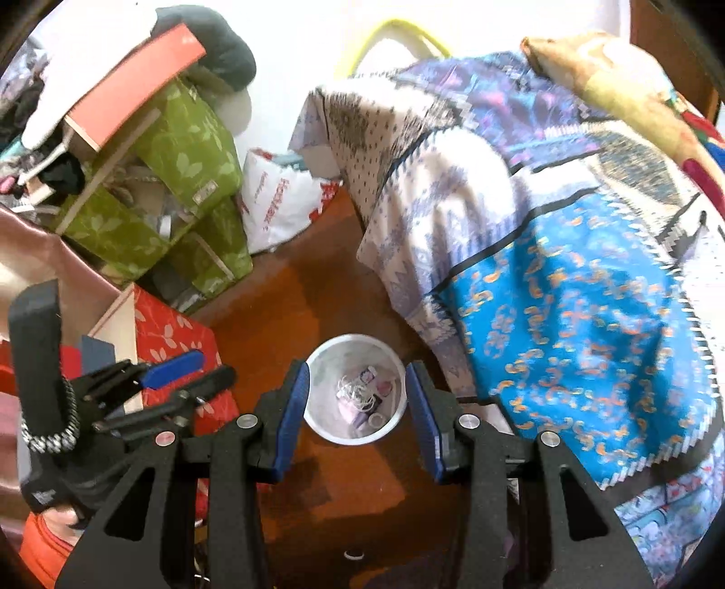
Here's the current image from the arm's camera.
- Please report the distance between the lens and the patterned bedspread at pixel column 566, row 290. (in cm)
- Looks like 16.2 centimeters.
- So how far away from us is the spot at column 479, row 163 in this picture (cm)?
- Roughly 19.5 centimeters.
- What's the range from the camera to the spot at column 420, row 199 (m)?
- Somewhere near 0.232 meters.
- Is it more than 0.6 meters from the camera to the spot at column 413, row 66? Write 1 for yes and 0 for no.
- 0
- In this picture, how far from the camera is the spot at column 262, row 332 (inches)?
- Approximately 29.5 inches.
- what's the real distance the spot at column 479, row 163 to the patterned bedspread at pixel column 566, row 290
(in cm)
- approx 12.3 centimeters
